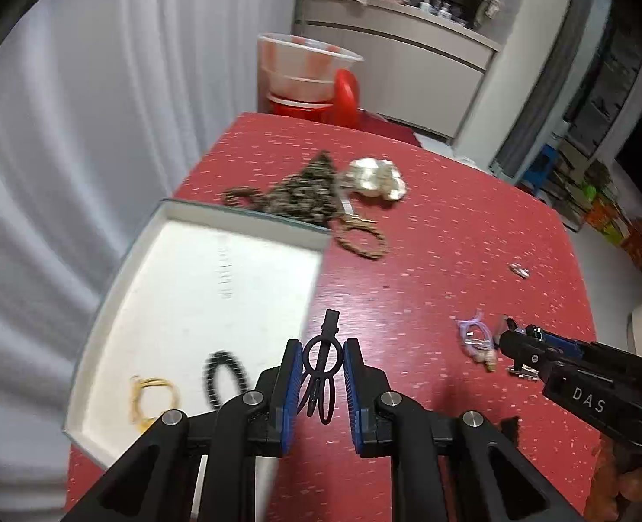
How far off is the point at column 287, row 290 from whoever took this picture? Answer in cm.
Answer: Roughly 26.7 centimeters.
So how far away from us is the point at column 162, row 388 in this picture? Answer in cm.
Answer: It's 19.4 centimeters away.
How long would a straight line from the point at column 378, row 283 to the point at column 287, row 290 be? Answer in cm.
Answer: Somewhere around 10.0 centimeters.
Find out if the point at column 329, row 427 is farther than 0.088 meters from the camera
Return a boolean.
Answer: True
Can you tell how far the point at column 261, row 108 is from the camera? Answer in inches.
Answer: It's 45.3 inches away.
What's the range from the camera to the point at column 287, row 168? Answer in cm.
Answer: Estimated at 38.2 centimeters.
